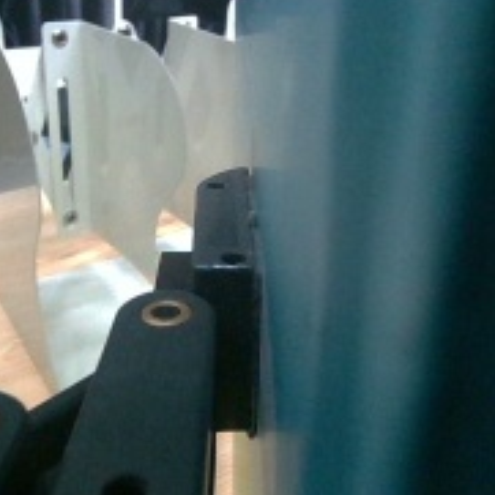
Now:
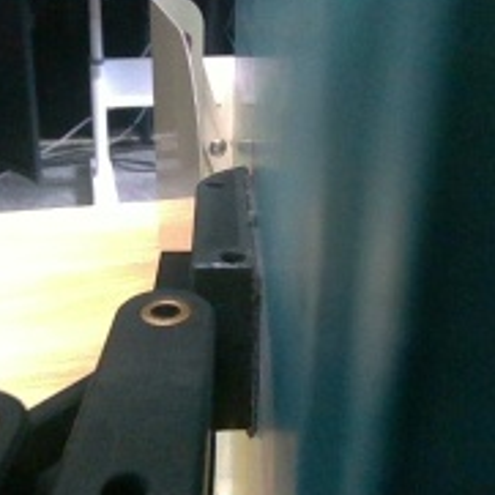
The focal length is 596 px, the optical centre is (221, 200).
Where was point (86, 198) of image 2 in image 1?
out of view
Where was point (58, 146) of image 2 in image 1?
out of view
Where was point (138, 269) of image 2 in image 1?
out of view
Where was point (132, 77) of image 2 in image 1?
out of view
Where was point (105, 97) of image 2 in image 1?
out of view
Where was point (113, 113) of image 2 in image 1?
out of view
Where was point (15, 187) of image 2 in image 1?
out of view
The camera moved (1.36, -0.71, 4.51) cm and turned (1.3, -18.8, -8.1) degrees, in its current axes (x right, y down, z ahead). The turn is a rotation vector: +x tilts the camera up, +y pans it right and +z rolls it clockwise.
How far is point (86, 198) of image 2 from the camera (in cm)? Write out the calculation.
Same point in image 1: out of view, so can't triangulate
Depth: about 180.0 cm
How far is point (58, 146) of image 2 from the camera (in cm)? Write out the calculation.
Same point in image 1: out of view, so can't triangulate
Depth: about 201.7 cm
